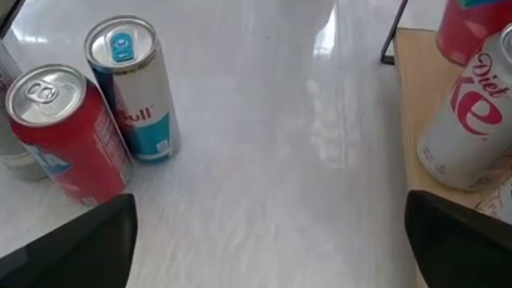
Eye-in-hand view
Reading the photo as a north-up map, which of the silver lid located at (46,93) or the slim silver-and-blue aluminium can located at (122,46) would you reach first when walking in from its southern edge?
=> the silver lid
Should an alarm that triggers when the red can located at (63,122) is left of the gripper in the camera view stay silent?
=> no
